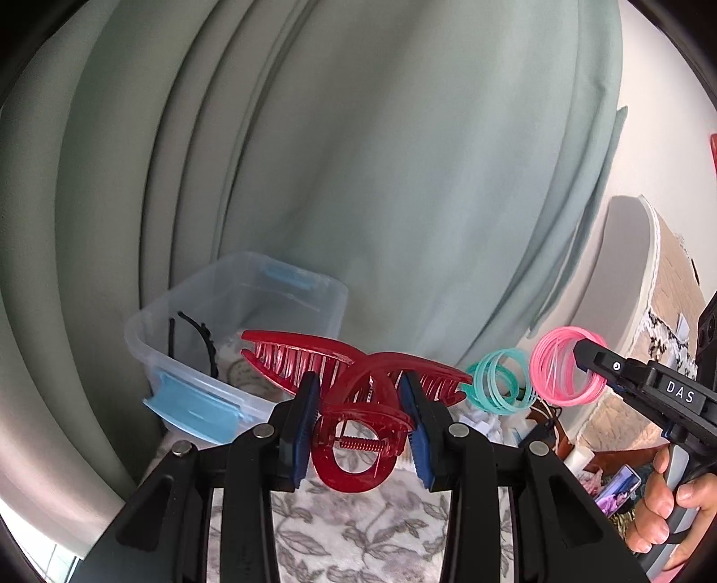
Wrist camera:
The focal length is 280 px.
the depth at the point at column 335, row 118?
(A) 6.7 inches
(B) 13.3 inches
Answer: B
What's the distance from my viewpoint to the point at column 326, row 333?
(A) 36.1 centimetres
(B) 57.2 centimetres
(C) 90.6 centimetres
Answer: A
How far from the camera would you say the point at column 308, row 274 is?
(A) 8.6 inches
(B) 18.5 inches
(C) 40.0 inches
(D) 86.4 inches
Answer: B
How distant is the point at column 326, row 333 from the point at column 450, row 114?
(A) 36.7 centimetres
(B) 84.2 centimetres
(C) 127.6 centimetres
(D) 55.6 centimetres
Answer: A
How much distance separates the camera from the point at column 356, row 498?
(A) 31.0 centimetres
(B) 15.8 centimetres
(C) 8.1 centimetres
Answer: A
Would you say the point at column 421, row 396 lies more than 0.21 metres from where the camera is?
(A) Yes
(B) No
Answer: B
